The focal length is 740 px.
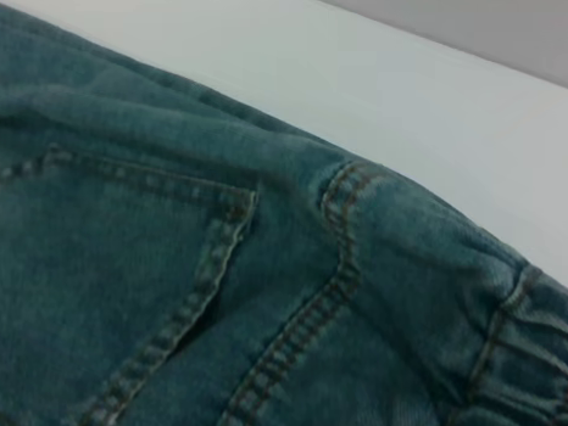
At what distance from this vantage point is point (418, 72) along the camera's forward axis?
33.5cm

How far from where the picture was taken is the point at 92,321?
10.39 inches

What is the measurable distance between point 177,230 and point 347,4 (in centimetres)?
14.9

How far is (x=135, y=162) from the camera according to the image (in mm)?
302

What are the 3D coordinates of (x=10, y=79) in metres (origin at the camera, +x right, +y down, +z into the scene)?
(-0.126, -0.062, 0.341)

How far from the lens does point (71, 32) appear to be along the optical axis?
364 mm

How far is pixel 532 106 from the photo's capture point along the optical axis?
1.050 feet

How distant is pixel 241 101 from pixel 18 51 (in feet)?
0.37

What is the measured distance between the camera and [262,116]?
32.0cm

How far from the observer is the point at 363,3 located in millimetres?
354

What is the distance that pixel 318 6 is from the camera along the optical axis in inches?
14.34

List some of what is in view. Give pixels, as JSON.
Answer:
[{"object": "waist band", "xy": [529, 420]}]

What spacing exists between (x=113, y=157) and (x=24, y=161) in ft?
0.13

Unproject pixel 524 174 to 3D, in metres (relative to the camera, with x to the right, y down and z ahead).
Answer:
(0.096, -0.015, 0.300)
